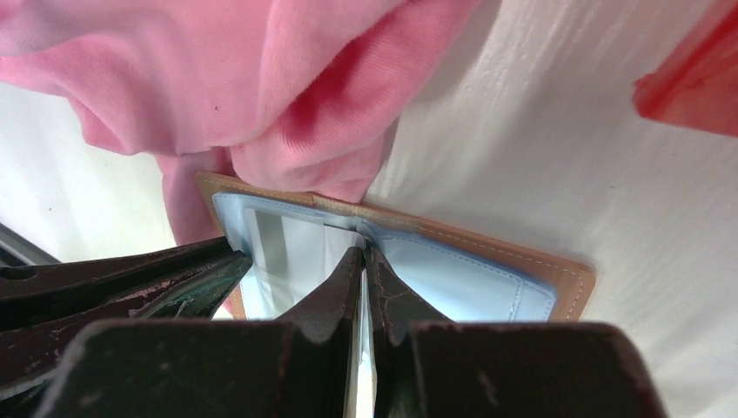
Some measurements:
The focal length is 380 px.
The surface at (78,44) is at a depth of 13 centimetres.
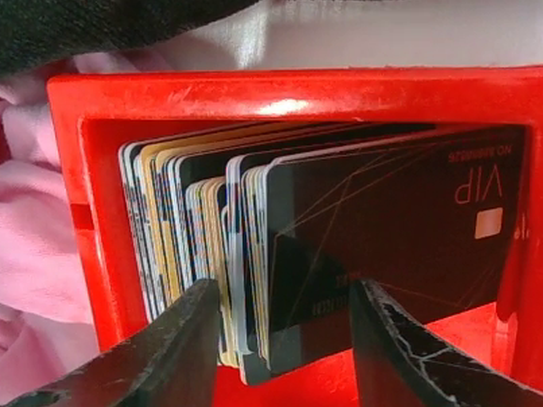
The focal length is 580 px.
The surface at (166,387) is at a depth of 8 centimetres.
